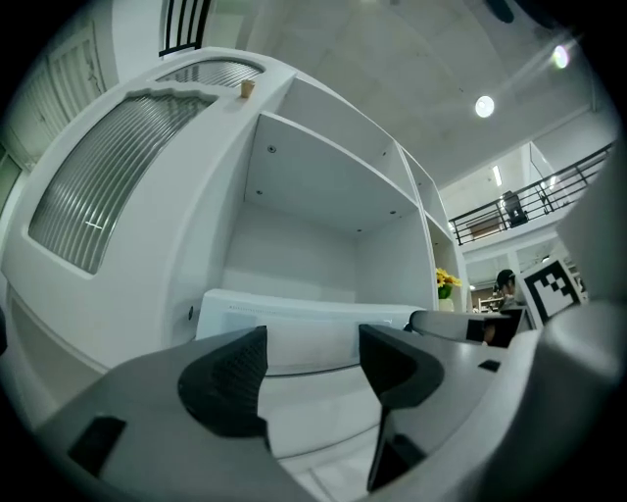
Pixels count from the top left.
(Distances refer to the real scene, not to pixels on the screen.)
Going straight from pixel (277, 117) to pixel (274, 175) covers 4.9 in.
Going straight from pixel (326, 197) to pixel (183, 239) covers 12.4 in.
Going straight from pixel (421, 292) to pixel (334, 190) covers 11.9 in.
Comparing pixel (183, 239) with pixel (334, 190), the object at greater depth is pixel (334, 190).
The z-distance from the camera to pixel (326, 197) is 13.6 in.
